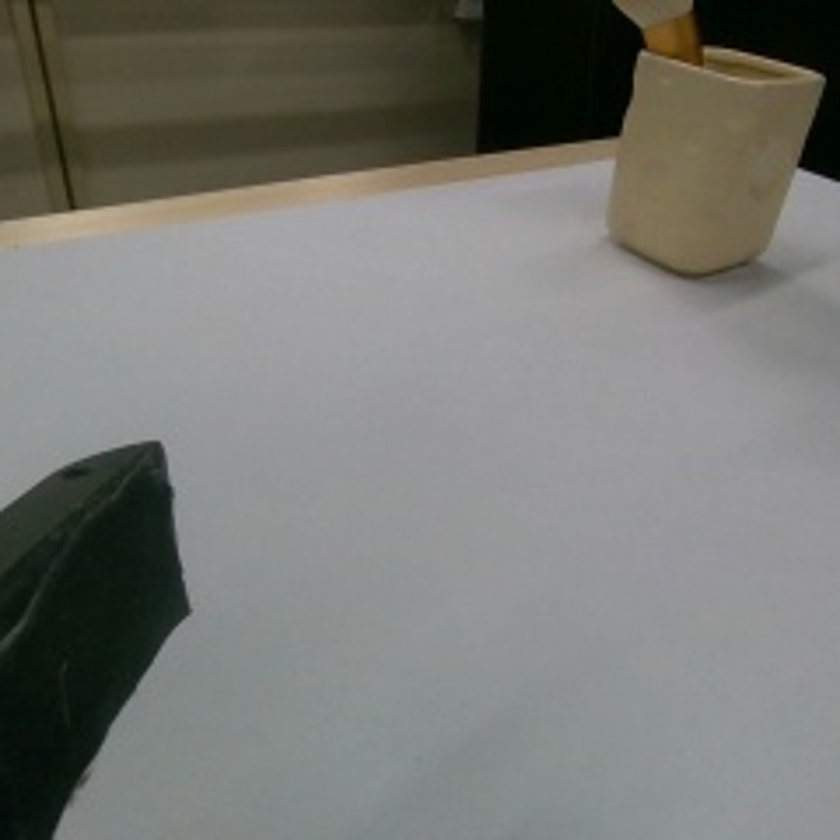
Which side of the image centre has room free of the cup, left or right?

left

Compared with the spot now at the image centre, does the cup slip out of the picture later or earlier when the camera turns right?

later

